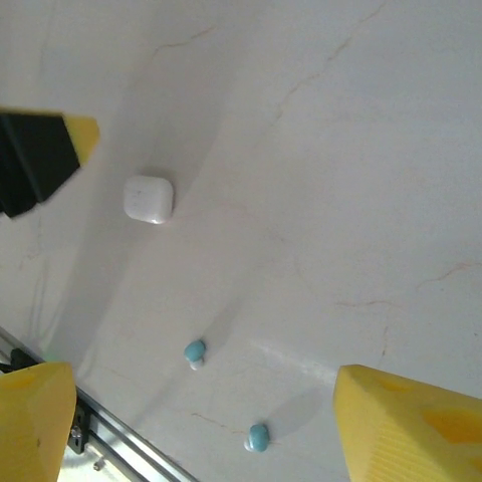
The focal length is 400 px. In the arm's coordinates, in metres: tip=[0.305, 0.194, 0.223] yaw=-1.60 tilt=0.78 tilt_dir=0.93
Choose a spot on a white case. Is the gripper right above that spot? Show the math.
White case: at (149, 198)
Going straight down, the gripper lands at: (404, 280)
Offset right in the image ≈ -0.221 m
Offset up in the image ≈ 0.060 m
Image right, in the arm's axes = (cos(yaw), sin(yaw)) = (cos(-1.60), sin(-1.60)) = (-0.029, -1.000)
Image up, in the arm's axes = (-sin(yaw), cos(yaw)) = (1.000, -0.029)
Move = offset right × image right + offset up × image up = -0.221 × (-0.029, -1.000) + 0.060 × (1.000, -0.029) = (0.066, 0.219) m
New position = tip + move = (0.305, 0.194) + (0.066, 0.219) = (0.371, 0.413) m
Distance to move = √(0.066² + 0.219²) = 0.229 m
Lined up (within 0.02 m)? 0.229 ≥ 0.02, so no
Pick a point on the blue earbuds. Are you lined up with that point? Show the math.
Blue earbuds: at (195, 350)
Going straight down, the gripper lands at: (404, 280)
Offset right in the image ≈ -0.173 m
Offset up in the image ≈ -0.082 m
Image right, in the arm's axes = (cos(yaw), sin(yaw)) = (cos(-1.60), sin(-1.60)) = (-0.029, -1.000)
Image up, in the arm's axes = (-sin(yaw), cos(yaw)) = (1.000, -0.029)
Move = offset right × image right + offset up × image up = -0.173 × (-0.029, -1.000) + (-0.082) × (1.000, -0.029) = (-0.077, 0.175) m
New position = tip + move = (0.305, 0.194) + (-0.077, 0.175) = (0.228, 0.369) m
Distance to move = √((-0.077)² + 0.175²) = 0.191 m
Lined up (within 0.02 m)? 0.191 ≥ 0.02, so no
